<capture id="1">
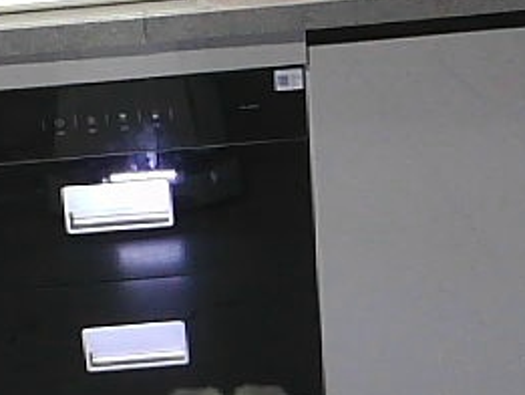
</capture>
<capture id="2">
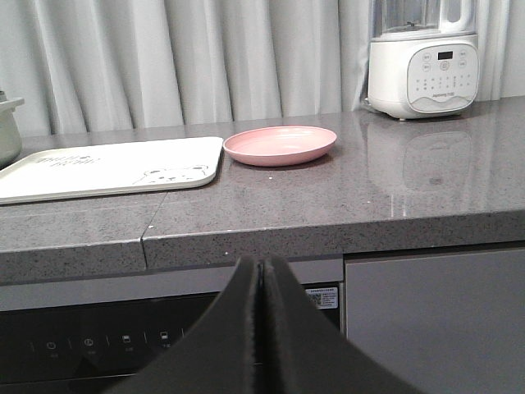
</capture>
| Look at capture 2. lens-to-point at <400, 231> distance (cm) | 46 |
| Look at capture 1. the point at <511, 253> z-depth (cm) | 155 |
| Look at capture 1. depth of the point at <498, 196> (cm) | 152 |
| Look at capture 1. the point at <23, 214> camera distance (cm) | 150 |
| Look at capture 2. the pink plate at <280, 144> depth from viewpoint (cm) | 76 |
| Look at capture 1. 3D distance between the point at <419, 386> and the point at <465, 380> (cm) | 7 |
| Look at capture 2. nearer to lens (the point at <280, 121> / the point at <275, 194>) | point at <275, 194> |
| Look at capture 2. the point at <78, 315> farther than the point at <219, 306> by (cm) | 42 |
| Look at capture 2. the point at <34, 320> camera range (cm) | 50 |
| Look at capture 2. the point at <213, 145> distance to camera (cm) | 78 |
